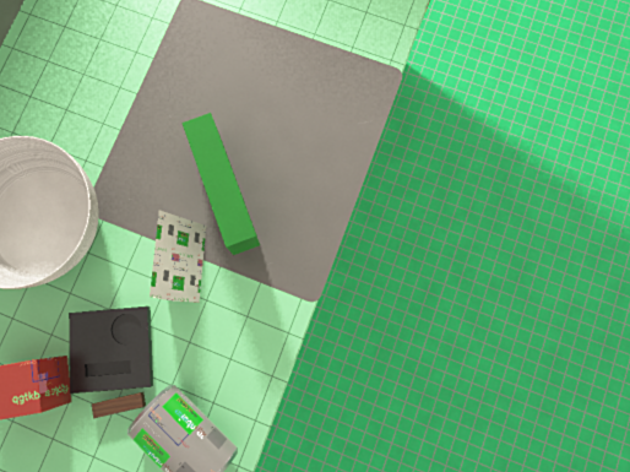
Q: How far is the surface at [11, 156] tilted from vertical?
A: 14 degrees
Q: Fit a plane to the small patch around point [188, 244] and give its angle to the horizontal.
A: 68 degrees
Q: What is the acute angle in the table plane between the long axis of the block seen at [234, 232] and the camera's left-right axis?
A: 69 degrees
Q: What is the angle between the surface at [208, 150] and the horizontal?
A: 0 degrees
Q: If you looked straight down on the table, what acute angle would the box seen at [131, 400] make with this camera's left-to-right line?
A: 13 degrees
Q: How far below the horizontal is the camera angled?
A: 82 degrees
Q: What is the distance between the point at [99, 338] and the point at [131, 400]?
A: 3.3 inches
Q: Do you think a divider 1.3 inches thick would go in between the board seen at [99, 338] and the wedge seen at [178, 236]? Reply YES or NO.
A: NO
